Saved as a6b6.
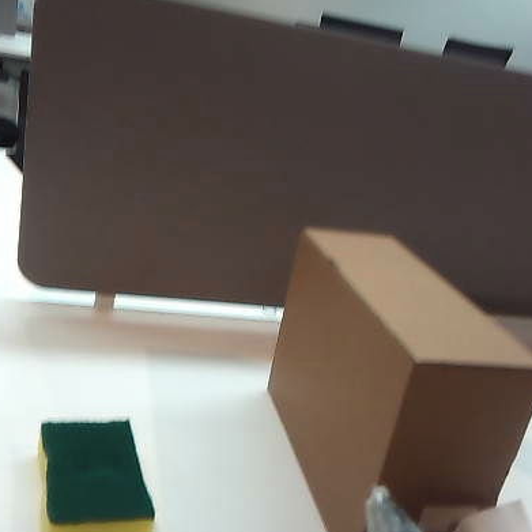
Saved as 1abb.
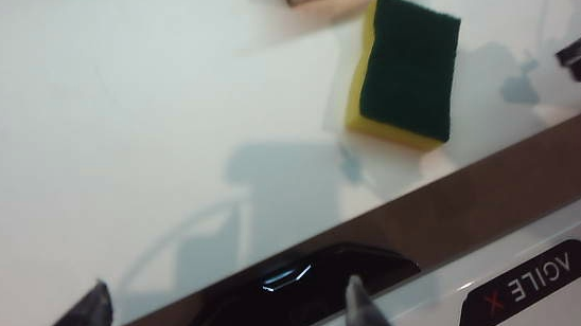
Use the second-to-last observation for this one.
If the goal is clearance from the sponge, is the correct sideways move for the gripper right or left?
right
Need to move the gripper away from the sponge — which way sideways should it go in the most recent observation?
left
